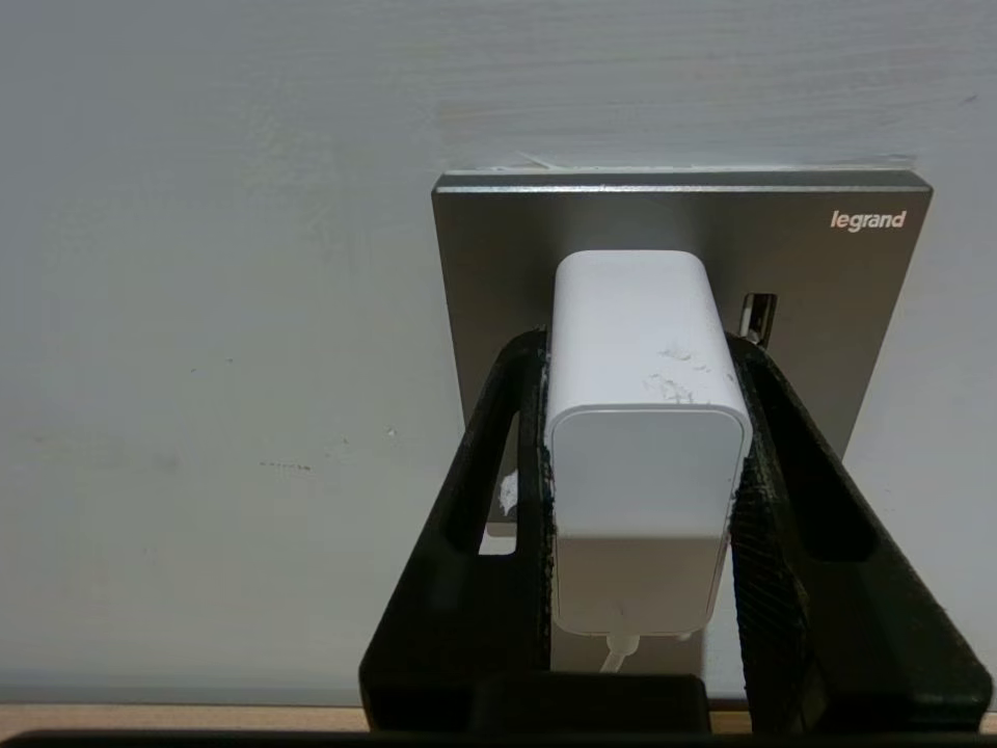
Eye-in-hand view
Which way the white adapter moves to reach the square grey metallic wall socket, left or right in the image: right.
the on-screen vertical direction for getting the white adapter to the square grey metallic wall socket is up
